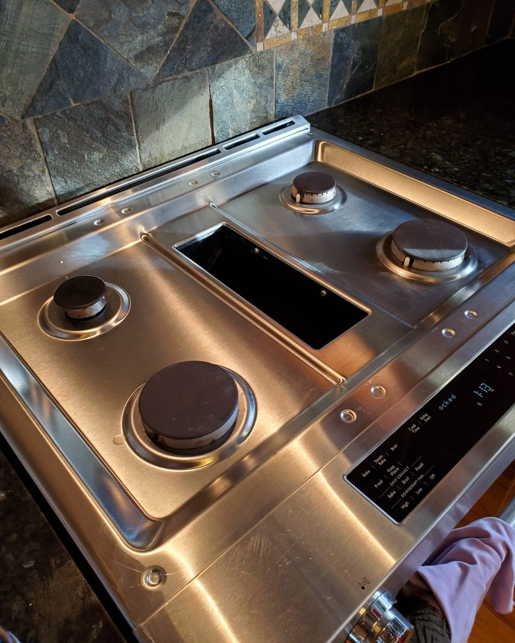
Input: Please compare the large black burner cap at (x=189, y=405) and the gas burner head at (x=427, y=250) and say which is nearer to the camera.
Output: large black burner cap
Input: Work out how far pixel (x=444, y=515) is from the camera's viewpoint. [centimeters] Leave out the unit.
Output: 72.8
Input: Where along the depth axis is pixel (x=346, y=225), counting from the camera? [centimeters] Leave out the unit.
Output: 104.9
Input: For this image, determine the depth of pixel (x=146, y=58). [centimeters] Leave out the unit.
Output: 98.9
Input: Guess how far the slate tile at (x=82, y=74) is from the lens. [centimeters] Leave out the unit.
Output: 94.1
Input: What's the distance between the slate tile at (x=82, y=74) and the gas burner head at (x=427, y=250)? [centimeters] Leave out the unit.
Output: 48.0
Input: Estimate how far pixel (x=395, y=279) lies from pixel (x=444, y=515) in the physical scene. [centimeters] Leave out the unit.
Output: 33.2
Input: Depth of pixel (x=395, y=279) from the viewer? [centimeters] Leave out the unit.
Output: 96.0
